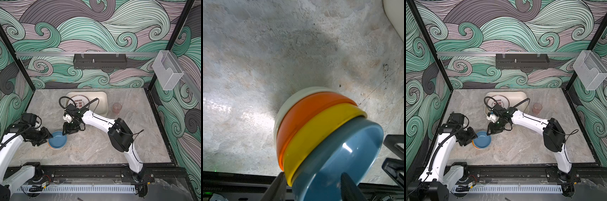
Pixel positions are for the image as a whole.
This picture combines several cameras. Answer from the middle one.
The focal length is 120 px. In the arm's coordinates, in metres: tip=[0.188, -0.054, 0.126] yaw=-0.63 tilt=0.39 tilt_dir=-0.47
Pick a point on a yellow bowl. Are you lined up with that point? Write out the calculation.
Yellow bowl: at (311, 132)
Where the gripper would land: (311, 177)
Offset right in the image ~ 0.008 m
Offset up in the image ~ 0.024 m
Image right, in the arm's axes = (cos(yaw), sin(yaw)) = (cos(-0.63), sin(-0.63)) = (0.808, -0.589)
Image up, in the arm's axes = (-sin(yaw), cos(yaw)) = (0.589, 0.808)
Move = offset right * image right + offset up * image up = 0.008 * (0.808, -0.589) + 0.024 * (0.589, 0.808) = (0.021, 0.015) m
New position = tip + move = (0.188, -0.054) + (0.021, 0.015) = (0.209, -0.039) m
Length of the move = sqrt(0.021**2 + 0.015**2) = 0.026 m
Lined up (within 0.02 m)? 0.026 >= 0.02, so no
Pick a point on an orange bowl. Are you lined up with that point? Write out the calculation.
Orange bowl: at (300, 114)
Where the gripper would land: (311, 177)
Offset right in the image ~ 0.004 m
Offset up in the image ~ 0.033 m
Image right, in the arm's axes = (cos(yaw), sin(yaw)) = (cos(-0.63), sin(-0.63)) = (0.808, -0.589)
Image up, in the arm's axes = (-sin(yaw), cos(yaw)) = (0.589, 0.808)
Move = offset right * image right + offset up * image up = 0.004 * (0.808, -0.589) + 0.033 * (0.589, 0.808) = (0.023, 0.024) m
New position = tip + move = (0.188, -0.054) + (0.023, 0.024) = (0.211, -0.030) m
Length of the move = sqrt(0.023**2 + 0.024**2) = 0.033 m
Lined up (within 0.02 m)? 0.033 >= 0.02, so no
